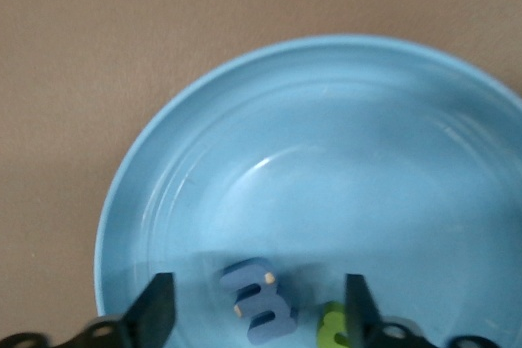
distance from camera to the green letter at pixel column 332, row 334, in cm?
16.9 cm or so.
Give the true size of the blue letter at pixel column 257, row 299 along its longest axis. Report lengths in cm.
Best guess, 3.8 cm.
The blue letter at pixel column 257, row 299: how wide, in cm?
Somewhere near 2.1 cm.
Camera distance of the plate, in cm?
About 16.7 cm.
